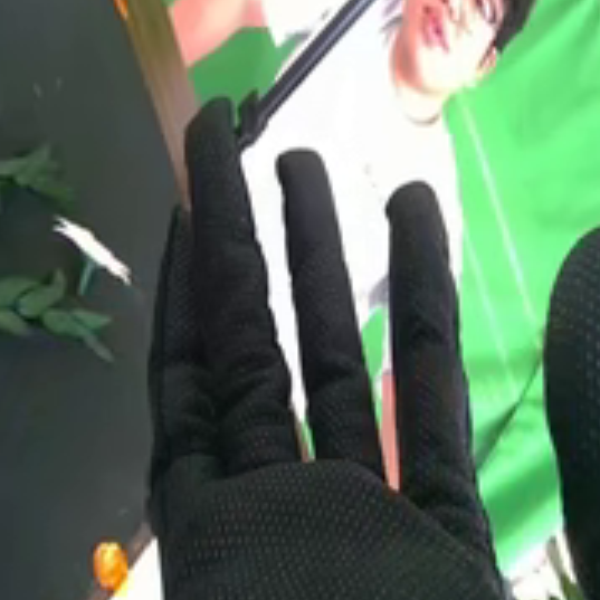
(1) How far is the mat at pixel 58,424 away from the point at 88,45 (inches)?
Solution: 7.8
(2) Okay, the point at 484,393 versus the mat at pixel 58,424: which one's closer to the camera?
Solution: mat at pixel 58,424
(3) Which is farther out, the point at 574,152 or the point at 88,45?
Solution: point at 574,152
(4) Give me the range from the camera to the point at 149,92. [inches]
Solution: 15.4
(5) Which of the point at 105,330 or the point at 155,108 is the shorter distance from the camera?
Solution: point at 105,330
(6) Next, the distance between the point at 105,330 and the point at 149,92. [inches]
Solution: 7.7
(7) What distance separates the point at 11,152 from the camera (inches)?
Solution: 8.7
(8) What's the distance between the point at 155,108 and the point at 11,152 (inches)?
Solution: 7.3
